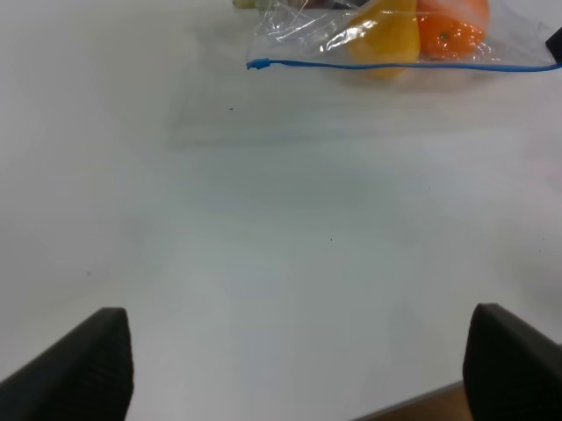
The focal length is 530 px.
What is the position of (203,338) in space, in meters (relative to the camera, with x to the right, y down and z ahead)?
(-0.050, 0.076, 0.325)

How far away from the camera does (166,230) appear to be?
374 millimetres

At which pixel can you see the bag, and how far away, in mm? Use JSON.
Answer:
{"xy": [307, 34], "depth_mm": 498}

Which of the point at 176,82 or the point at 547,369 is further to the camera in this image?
the point at 176,82

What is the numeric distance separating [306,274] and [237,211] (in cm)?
7.1

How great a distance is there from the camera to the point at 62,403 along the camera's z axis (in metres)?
0.090

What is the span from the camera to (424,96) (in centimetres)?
47.9

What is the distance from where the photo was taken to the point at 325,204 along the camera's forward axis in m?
0.395

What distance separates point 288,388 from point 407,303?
0.314ft

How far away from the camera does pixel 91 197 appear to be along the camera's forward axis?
1.276ft

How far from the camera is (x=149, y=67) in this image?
1.602ft

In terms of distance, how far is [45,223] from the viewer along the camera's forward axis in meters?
0.373

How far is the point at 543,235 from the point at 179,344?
0.265 meters

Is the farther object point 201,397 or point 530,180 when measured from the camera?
point 530,180

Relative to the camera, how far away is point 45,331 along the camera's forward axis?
0.323m

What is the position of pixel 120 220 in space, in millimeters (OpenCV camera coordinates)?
(-117, 5, 377)

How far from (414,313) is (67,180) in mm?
267

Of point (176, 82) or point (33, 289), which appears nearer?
point (33, 289)
